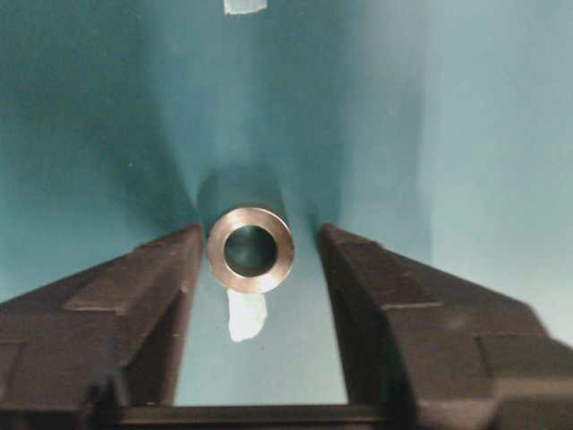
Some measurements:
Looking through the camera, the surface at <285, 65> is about 6.0 inches away.
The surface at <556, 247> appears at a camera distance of 6.4 inches.
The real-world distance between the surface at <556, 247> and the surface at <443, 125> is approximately 1.9 inches.
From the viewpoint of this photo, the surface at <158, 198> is 6.2 inches away.
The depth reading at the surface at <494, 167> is 6.2 inches.
